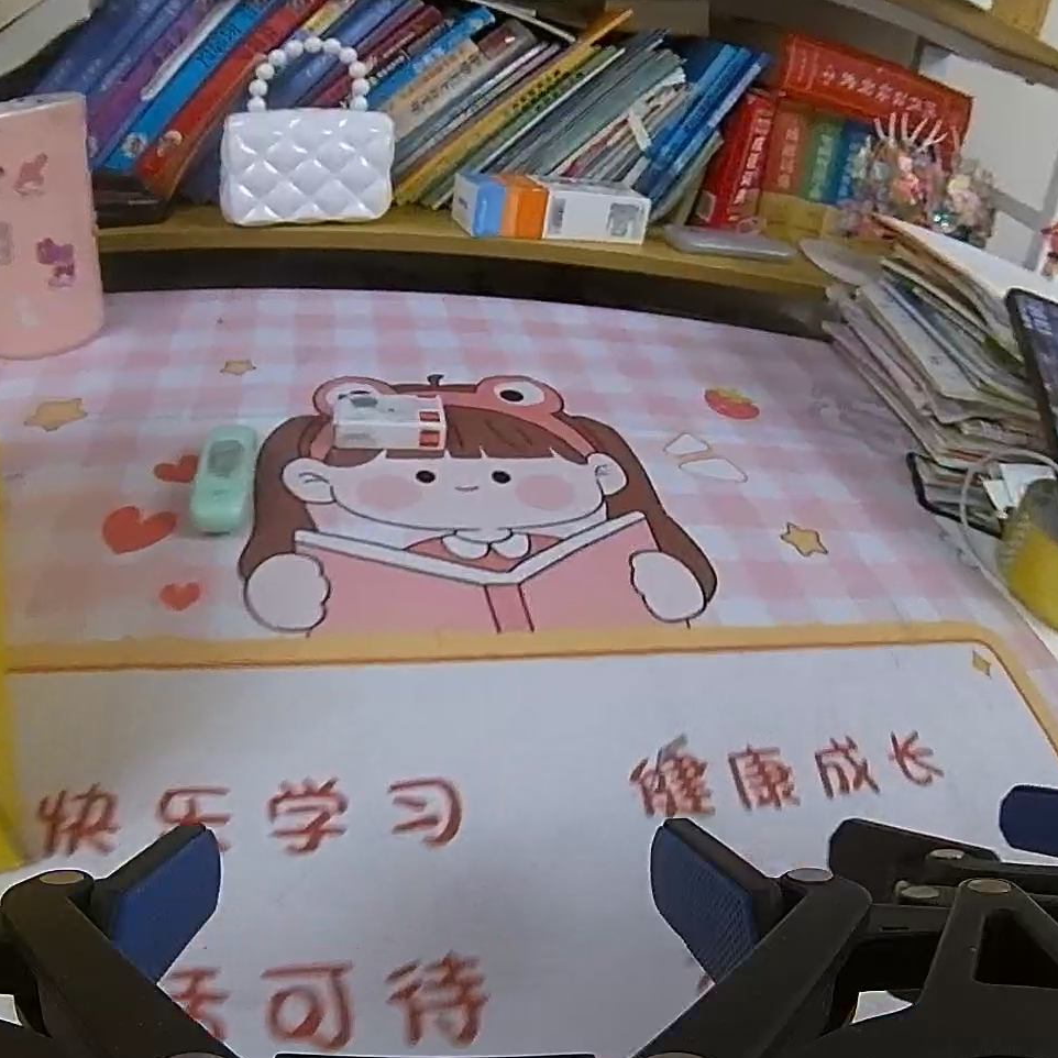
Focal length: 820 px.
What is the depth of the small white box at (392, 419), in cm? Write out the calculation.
Actual span ≈ 5.6 cm
Edges: (332, 419), (445, 419)
Span in pixels = 445 - 332 = 113 px
Depth = focal length · actual span / span in pixels = 820 · 5.6 / 113 = 40.6 cm
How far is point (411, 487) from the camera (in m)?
0.38
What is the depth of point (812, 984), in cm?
7.1
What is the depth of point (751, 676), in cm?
31.4
